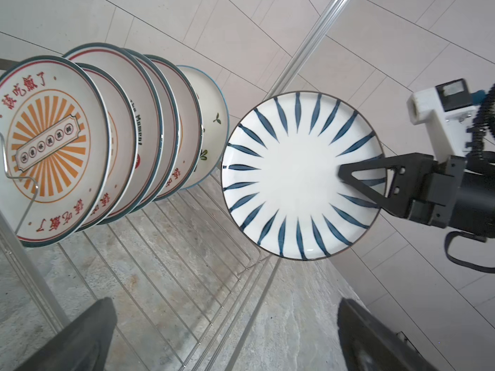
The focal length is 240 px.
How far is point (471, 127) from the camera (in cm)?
24.3
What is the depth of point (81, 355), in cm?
6.9
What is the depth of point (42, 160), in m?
0.250
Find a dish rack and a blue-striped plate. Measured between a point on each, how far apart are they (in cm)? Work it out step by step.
Dish rack: pixel (185, 277), depth ≈ 35.7 cm
Blue-striped plate: pixel (300, 213), depth ≈ 31.1 cm
Difference across the image ≈ 18.5 cm
Depth difference = 35.7 - 31.1 = 4.6 cm
Distance = √(difference across the image² + depth difference²) = √(18.5² + 4.6²) = 19.1 cm
